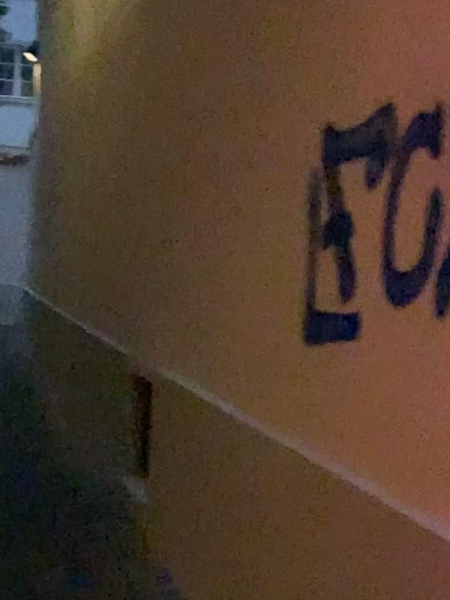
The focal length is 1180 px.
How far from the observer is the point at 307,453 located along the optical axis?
3025mm

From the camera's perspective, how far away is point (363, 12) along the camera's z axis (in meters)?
2.88

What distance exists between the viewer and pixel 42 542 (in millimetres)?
4948

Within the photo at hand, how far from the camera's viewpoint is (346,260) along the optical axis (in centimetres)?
290

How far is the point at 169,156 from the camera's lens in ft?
16.3

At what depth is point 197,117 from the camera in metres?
4.57

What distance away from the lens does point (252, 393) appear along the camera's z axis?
12.0 ft

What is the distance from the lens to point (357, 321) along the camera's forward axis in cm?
280

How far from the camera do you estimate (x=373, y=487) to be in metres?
2.60
